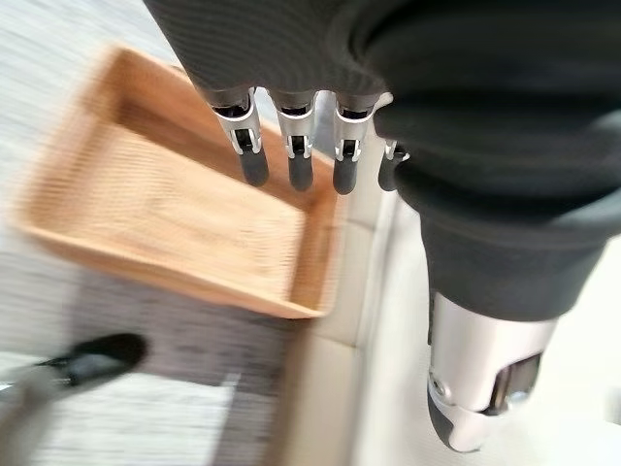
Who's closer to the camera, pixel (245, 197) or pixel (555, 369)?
pixel (555, 369)
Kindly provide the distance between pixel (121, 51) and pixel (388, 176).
about 0.445 m
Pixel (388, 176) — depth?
about 0.141 m
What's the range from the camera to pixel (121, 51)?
about 0.395 m
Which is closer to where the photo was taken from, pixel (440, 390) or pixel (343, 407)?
pixel (440, 390)
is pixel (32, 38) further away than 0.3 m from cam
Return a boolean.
true
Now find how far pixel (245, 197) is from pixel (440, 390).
about 0.515 m
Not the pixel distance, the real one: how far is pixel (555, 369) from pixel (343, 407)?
about 0.257 m
